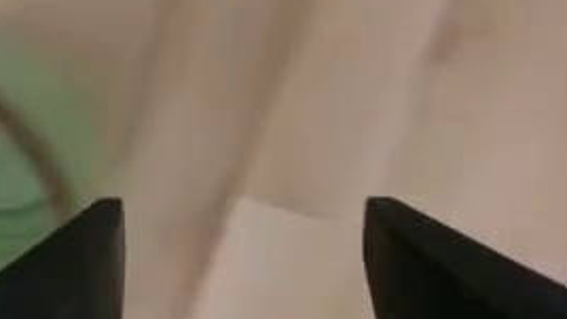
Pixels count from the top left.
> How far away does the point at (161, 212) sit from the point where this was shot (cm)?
I'd say 24.1cm.
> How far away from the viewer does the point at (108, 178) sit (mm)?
It's about 235mm away.
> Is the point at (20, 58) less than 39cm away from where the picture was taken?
yes
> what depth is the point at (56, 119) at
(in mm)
Estimated at 226mm.
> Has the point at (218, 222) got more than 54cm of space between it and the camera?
no
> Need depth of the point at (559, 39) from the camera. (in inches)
That's 9.4in.
